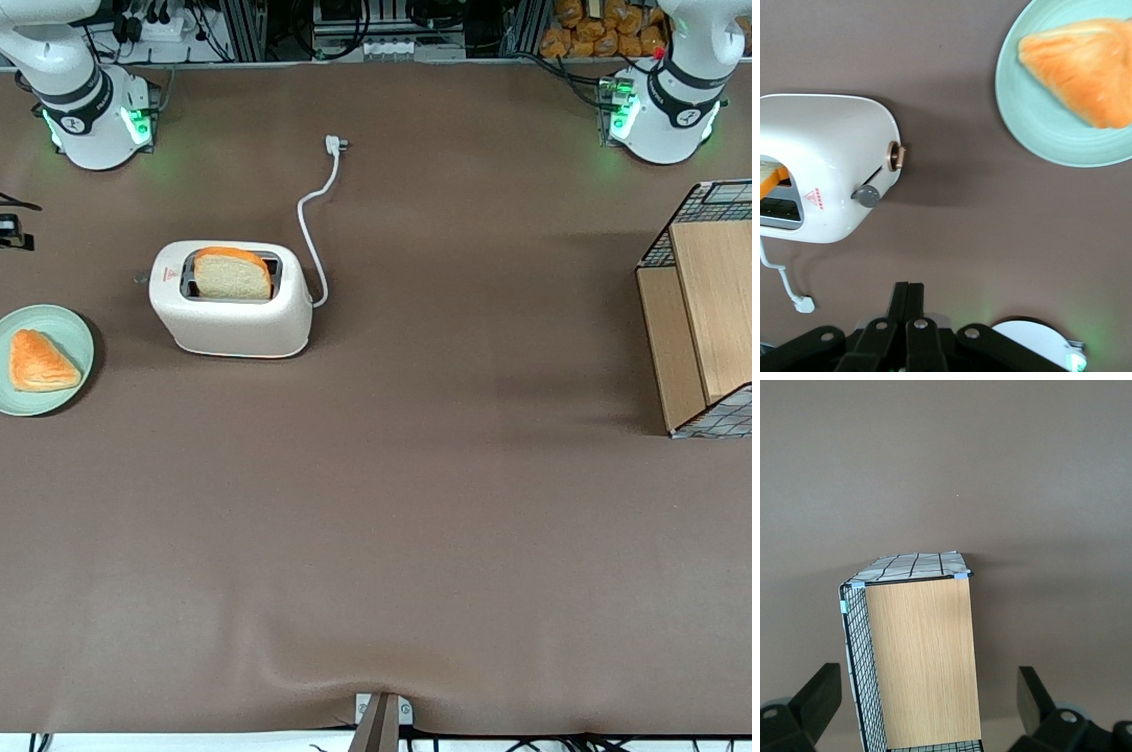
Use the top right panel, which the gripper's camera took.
Operator: Any idea how far pixel (x=866, y=282) is from the button @ (x=866, y=195)?
Robot: That's roughly 34.1 centimetres.
Operator: Any idea how far pixel (x=1131, y=9) is from pixel (x=1115, y=243)?
Robot: That's roughly 28.5 centimetres.
Operator: Any idea how far pixel (x=860, y=44) is from pixel (x=959, y=185)?
Robot: That's roughly 22.3 centimetres.
Operator: Any idea how far pixel (x=1026, y=293) is from pixel (x=874, y=196)?
Robot: That's roughly 33.4 centimetres.
Operator: Range to pixel (x=1131, y=9)?
Robot: It's about 30.1 centimetres away.
Operator: The button @ (x=866, y=195) — depth?
Robot: The camera is 29.7 centimetres from the button @ (x=866, y=195).
